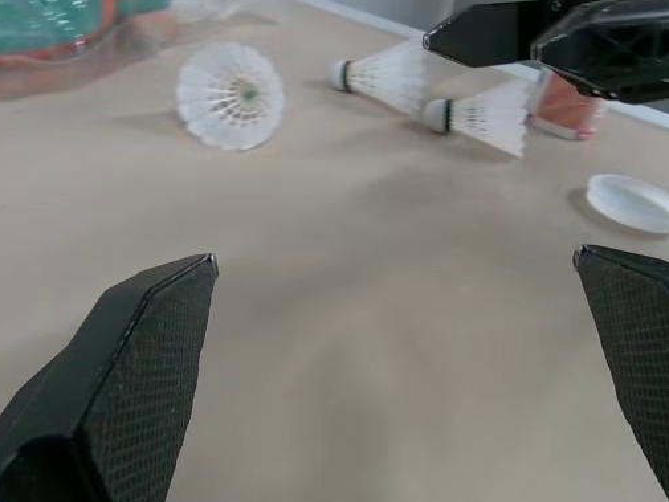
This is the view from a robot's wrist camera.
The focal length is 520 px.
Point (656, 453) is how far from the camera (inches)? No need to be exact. 3in.
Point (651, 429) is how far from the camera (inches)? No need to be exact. 3in.
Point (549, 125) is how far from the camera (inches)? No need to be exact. 18in.
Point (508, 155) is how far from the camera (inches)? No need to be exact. 15in.
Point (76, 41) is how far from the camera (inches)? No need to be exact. 14in.
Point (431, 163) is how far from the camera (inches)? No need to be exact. 14in.
